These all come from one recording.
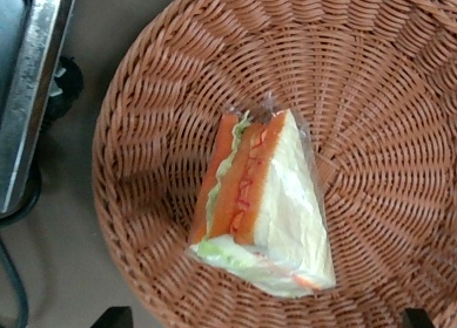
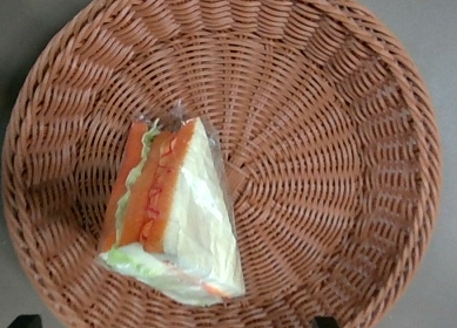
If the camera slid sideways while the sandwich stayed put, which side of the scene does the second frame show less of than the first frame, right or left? Left.
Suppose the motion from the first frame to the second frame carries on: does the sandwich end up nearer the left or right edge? Left.
